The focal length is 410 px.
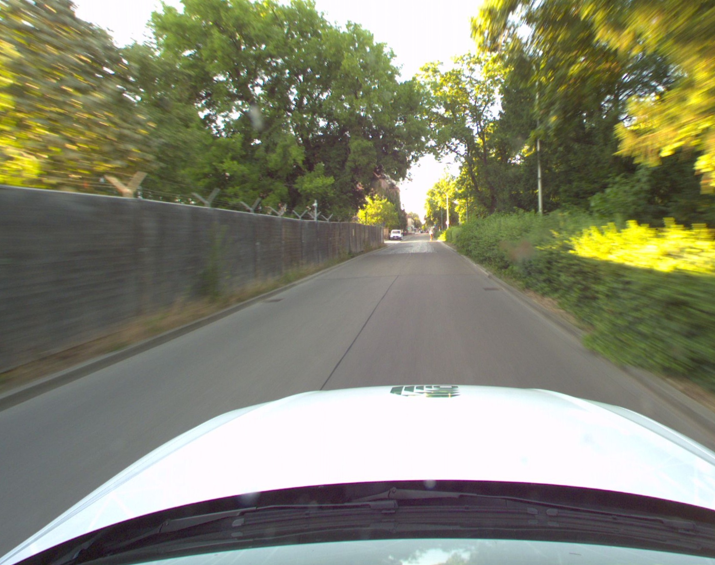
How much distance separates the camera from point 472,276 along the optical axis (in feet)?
45.6

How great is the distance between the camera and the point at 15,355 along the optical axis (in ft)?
18.1

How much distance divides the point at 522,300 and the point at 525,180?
9.43 metres

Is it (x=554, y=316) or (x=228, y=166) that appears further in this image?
(x=228, y=166)

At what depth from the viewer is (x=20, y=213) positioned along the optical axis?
18.0ft

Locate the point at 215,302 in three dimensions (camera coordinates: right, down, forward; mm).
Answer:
(-3002, 380, 9757)

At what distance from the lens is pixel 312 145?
29245mm

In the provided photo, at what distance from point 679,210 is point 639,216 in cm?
119

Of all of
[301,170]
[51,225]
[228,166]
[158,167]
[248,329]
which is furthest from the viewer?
[301,170]

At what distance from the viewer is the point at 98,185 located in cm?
1115

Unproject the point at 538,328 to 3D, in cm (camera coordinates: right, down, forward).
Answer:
(287, 72, 631)

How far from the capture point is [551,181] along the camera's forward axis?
14833 millimetres

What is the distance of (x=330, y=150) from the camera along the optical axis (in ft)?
84.5

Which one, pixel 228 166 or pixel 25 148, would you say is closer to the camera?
pixel 25 148

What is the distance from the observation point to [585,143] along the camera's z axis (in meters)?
15.0

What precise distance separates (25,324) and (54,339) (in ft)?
1.37

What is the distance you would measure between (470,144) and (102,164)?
3582 cm

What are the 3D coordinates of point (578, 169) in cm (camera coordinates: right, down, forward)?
(937, -466, 1590)

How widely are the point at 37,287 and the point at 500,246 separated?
1163cm

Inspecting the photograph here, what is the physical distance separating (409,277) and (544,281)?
6010 millimetres

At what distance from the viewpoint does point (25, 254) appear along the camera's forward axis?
18.3 ft

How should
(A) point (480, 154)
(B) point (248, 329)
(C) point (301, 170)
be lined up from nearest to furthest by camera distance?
1. (B) point (248, 329)
2. (C) point (301, 170)
3. (A) point (480, 154)
